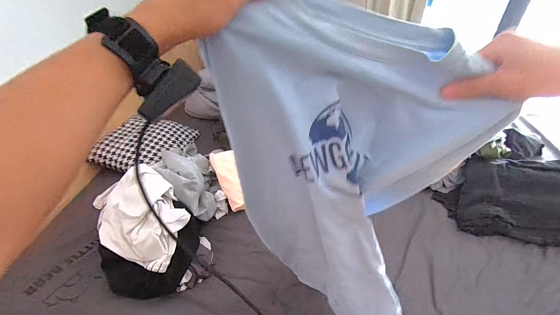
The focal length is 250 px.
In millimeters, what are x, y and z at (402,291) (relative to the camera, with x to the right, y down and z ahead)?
(343, 376, 708)

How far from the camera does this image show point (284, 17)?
0.29m

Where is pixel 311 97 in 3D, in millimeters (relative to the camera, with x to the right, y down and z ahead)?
(41, -79, 332)

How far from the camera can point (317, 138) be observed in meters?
0.34

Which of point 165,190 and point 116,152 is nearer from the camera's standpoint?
point 165,190

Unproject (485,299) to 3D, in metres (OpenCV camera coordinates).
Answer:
(0.557, 0.385, 0.685)

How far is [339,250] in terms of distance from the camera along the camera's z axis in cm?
44.7

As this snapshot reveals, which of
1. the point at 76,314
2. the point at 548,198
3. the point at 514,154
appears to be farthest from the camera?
the point at 514,154

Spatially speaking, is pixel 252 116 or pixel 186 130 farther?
pixel 186 130

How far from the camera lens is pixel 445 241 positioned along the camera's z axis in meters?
0.81

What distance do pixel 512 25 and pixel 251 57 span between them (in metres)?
2.13

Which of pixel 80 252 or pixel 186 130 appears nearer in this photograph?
pixel 80 252

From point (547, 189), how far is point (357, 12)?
0.98m

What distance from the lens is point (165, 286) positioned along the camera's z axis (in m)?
0.73

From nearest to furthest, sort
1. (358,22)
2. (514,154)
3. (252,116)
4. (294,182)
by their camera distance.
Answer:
1. (358,22)
2. (252,116)
3. (294,182)
4. (514,154)

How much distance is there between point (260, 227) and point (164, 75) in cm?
36.5

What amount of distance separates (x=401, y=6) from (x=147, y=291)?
199.7 cm

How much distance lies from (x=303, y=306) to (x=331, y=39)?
27.06 inches

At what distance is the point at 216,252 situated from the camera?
2.744 ft

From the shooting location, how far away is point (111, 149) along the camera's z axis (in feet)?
3.65

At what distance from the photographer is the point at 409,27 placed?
28.7 centimetres

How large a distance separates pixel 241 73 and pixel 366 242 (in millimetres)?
343

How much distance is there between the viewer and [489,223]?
0.82 m
